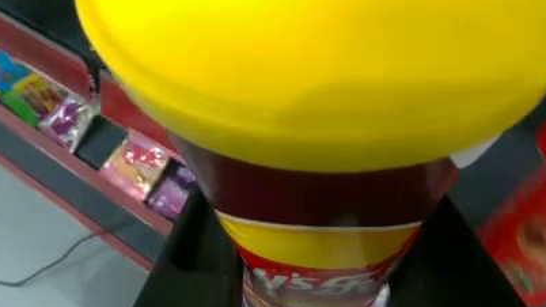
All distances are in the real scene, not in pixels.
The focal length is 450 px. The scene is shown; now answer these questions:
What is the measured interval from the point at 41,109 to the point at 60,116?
0.166ft

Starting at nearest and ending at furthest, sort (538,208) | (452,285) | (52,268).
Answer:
(452,285)
(538,208)
(52,268)

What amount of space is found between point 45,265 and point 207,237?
138.0cm

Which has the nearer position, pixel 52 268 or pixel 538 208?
pixel 538 208

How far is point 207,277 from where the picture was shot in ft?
0.269

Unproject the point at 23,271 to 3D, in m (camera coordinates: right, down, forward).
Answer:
(-0.716, 0.338, 1.276)

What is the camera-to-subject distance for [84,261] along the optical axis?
4.196ft

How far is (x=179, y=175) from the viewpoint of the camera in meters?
0.806

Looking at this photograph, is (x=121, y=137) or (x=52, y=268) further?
(x=52, y=268)

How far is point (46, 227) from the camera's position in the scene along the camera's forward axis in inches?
51.87

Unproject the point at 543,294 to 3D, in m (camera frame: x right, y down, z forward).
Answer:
(0.155, 0.081, 0.257)

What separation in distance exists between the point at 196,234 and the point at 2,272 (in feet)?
4.763

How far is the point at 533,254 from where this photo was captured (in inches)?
9.58

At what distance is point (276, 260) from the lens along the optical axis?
0.074 meters

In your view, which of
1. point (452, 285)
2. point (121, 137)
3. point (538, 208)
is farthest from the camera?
point (121, 137)

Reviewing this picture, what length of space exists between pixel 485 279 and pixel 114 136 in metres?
0.862

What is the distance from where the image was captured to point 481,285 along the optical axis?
80 millimetres

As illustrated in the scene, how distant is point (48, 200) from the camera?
1.348 metres

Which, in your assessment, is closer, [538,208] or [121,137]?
[538,208]

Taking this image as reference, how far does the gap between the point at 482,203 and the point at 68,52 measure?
390 mm

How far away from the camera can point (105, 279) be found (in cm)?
125.4

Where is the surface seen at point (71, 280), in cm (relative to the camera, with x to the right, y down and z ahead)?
(-57.5, 36.2, 126.6)

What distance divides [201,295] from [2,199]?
1531 millimetres
